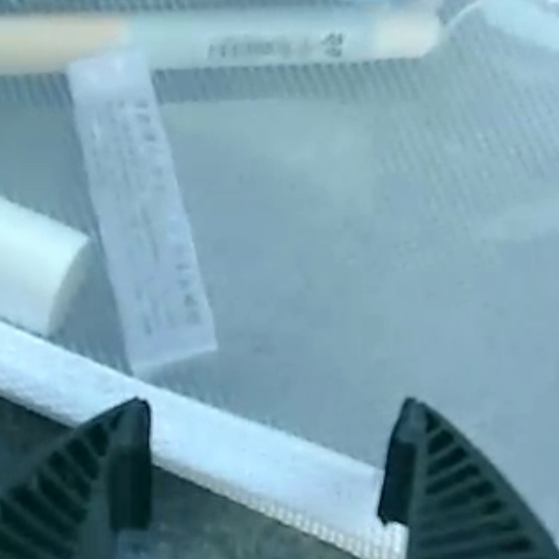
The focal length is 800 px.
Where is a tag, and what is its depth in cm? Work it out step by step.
Pixel: (133, 190)
Opposite edges: (105, 53), (175, 361)
Size in the image = √((175 - 105)² + (361 - 53)²) = 316 px
Physical size ≈ 6.7 cm
Depth = focal length · physical size / size in the image = 800 · 6.7 / 316 = 17.0 cm
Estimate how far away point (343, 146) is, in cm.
16.8
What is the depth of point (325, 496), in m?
0.136
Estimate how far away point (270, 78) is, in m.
0.171
